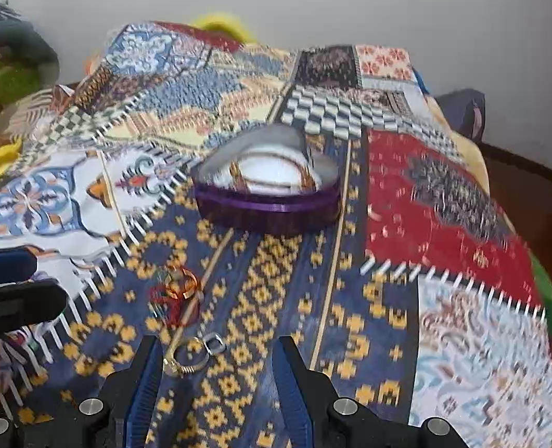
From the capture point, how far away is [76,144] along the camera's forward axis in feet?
0.913

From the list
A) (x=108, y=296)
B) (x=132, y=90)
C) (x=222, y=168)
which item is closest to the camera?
(x=108, y=296)

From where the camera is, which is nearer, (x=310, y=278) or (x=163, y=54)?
(x=310, y=278)

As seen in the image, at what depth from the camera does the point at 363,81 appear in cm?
61.7

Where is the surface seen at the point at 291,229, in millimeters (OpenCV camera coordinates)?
(10, 3, 210)

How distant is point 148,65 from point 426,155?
54.1 cm

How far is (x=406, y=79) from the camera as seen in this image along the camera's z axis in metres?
0.619

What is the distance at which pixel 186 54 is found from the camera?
0.572 metres

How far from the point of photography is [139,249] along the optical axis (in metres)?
0.205

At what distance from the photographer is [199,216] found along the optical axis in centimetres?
23.5

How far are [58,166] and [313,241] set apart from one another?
0.233m

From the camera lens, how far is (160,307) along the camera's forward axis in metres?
0.171

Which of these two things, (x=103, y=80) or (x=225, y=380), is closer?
(x=225, y=380)

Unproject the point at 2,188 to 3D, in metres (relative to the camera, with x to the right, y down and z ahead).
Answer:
(-0.228, -0.040, 0.201)

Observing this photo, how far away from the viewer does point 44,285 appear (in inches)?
4.08

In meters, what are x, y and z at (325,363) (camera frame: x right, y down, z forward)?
(0.026, 0.067, 0.146)

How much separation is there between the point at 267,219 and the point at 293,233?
0.020 metres

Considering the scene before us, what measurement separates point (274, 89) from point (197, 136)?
123 millimetres

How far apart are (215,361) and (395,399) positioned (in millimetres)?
92

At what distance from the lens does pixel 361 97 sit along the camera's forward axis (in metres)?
0.588

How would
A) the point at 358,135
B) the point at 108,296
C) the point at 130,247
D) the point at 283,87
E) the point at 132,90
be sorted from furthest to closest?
the point at 132,90 > the point at 283,87 > the point at 358,135 > the point at 130,247 > the point at 108,296

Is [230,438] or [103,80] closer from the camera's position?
[230,438]

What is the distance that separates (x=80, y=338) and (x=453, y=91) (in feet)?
5.614
